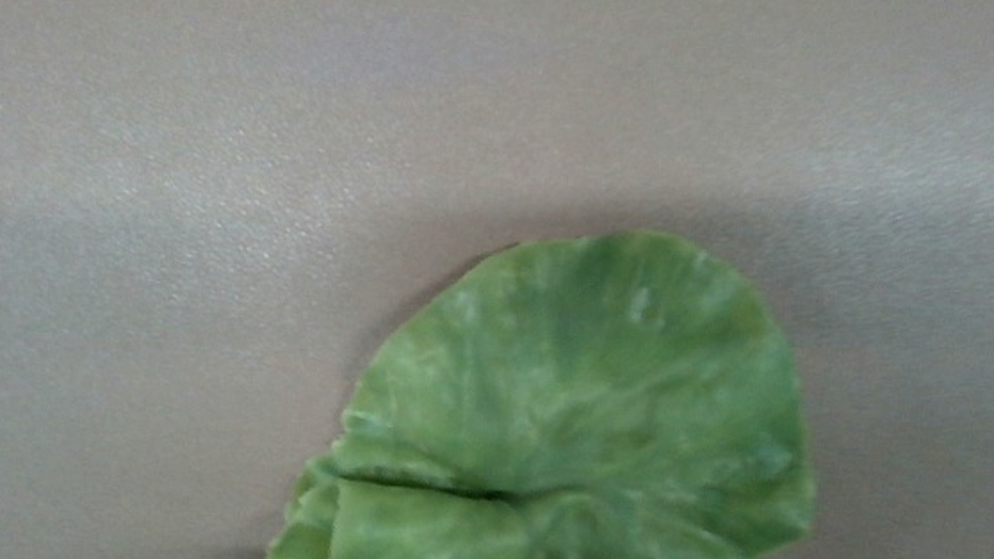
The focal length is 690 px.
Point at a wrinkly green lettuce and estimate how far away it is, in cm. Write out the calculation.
Position in the image: (569, 454)
Edges: (299, 482), (806, 454)
Size in the image = √((806 - 299)² + (482 - 454)²) = 508 px
Real size ≈ 11.8 cm
Distance = focal length × real size / size in the image = 690 × 11.8 / 508 = 16.0 cm
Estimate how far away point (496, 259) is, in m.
0.149
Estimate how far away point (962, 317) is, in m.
0.159
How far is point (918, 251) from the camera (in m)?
0.155
